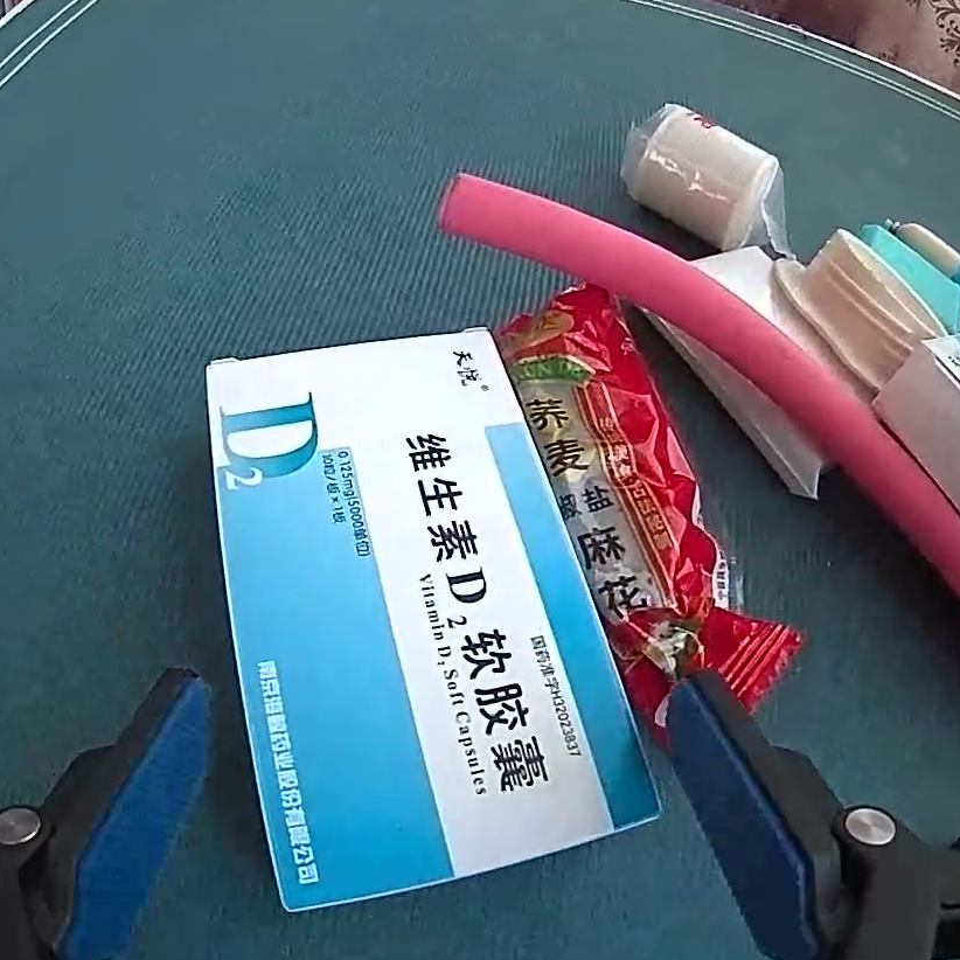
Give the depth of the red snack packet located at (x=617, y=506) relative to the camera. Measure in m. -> 0.142 metres
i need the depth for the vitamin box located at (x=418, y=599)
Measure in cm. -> 12.6 centimetres
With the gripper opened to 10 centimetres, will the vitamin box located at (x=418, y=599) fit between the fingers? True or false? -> true
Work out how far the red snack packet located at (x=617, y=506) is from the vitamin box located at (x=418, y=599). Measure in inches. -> 1.8 inches
